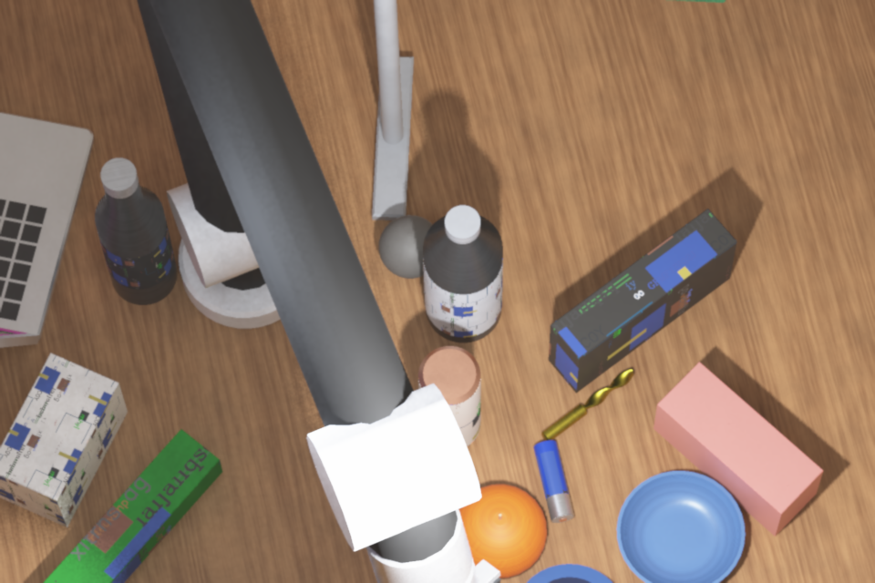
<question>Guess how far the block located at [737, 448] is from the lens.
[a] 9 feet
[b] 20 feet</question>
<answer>[a]</answer>
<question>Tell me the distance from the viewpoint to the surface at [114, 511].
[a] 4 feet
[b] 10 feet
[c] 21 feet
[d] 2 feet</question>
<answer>[b]</answer>
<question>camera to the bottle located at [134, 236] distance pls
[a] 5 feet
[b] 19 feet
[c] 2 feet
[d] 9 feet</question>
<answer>[d]</answer>
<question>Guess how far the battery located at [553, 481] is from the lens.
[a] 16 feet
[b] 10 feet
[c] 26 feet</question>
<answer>[b]</answer>
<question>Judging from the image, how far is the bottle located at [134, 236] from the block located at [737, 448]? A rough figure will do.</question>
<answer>2 feet.</answer>
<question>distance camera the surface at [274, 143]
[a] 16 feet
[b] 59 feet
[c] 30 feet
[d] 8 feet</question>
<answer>[d]</answer>
